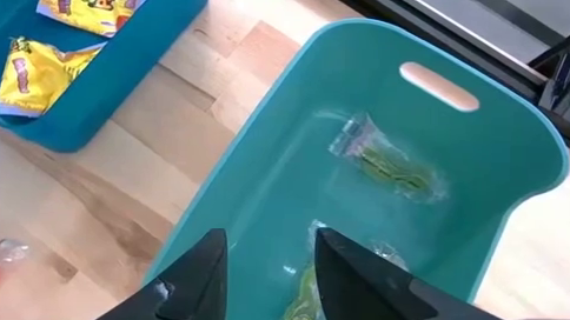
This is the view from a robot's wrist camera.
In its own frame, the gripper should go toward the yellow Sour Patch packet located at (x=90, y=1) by 12 cm left and 8 cm up.
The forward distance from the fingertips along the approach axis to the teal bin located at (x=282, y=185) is 14 cm.
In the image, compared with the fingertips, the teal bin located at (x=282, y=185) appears higher.
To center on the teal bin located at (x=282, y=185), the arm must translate right.
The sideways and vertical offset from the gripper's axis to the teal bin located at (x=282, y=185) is 1 cm right and 3 cm down.
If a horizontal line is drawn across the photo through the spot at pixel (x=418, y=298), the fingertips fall above it.
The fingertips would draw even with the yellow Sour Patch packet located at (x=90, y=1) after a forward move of 21 cm.
